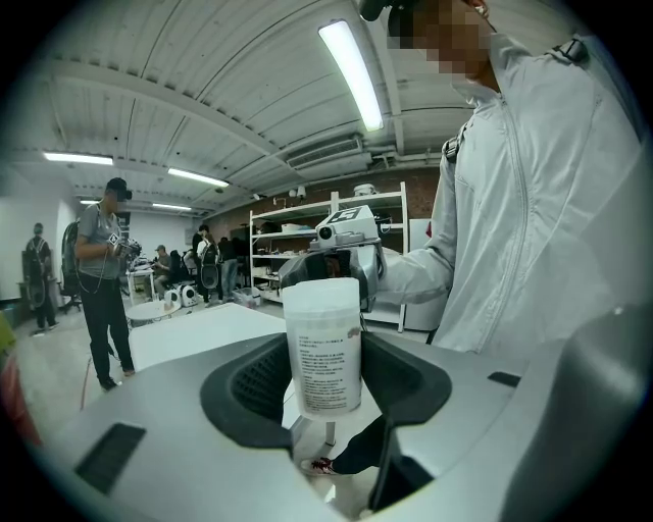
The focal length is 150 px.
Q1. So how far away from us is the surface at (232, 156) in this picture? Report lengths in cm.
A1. Somewhere near 249.0 cm.

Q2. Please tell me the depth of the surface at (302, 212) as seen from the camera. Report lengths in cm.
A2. Approximately 307.2 cm.

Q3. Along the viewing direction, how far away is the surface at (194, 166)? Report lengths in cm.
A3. Around 249.4 cm.

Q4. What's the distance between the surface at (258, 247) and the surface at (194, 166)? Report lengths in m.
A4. It comes to 2.474 m.

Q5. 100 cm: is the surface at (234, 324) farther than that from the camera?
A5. No

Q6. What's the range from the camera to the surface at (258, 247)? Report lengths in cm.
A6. 388.4 cm.

